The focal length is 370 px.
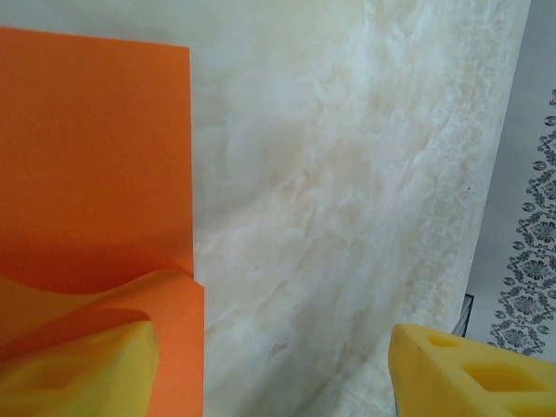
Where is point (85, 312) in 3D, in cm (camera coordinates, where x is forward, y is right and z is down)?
(8.0, -4.3, 2.3)

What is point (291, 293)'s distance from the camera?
151 millimetres

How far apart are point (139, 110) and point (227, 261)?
0.054 meters

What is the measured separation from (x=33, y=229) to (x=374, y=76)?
0.144 m

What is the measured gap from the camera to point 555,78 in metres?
0.458

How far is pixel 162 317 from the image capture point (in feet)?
0.320

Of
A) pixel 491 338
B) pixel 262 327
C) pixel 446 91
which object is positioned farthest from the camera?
pixel 491 338

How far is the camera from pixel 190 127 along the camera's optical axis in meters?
0.093

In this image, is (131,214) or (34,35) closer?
(34,35)

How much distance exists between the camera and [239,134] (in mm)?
107

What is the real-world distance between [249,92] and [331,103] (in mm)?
46

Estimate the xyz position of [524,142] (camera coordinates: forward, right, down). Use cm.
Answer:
(49.0, 33.0, -8.8)

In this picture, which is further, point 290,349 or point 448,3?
point 448,3

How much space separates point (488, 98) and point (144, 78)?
0.369 metres

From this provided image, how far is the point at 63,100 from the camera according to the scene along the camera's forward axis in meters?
0.069

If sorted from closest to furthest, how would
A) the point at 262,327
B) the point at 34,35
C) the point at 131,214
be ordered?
the point at 34,35, the point at 131,214, the point at 262,327

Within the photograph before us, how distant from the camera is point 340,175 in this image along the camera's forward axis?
0.522 feet

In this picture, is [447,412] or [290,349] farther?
[290,349]

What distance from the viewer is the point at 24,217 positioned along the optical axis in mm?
68

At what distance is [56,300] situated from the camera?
76 millimetres

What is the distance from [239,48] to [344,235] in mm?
105

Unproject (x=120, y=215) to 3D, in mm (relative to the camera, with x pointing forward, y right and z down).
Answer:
(84, -37, 2)
